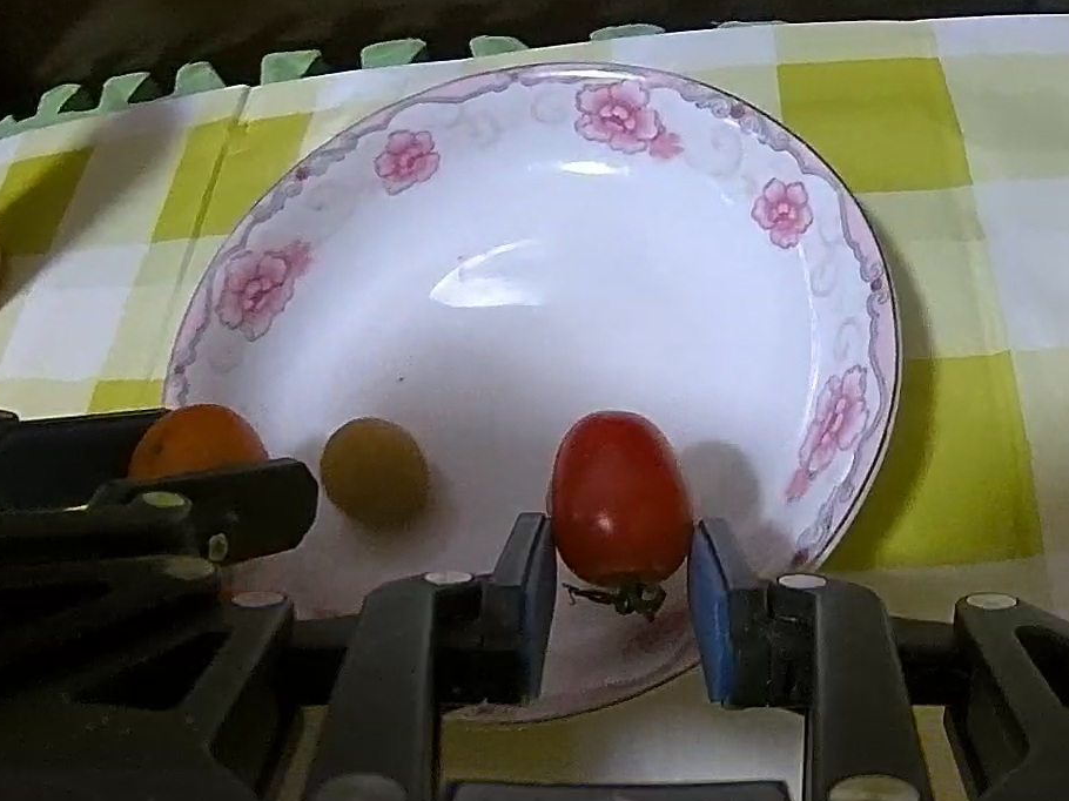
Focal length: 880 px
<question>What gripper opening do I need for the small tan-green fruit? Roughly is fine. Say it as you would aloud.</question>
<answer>twenty-eight millimetres</answer>
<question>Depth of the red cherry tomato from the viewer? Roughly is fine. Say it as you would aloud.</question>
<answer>one hundred thirty-six millimetres</answer>
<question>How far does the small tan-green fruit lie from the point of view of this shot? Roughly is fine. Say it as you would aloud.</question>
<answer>one hundred ninety-seven millimetres</answer>
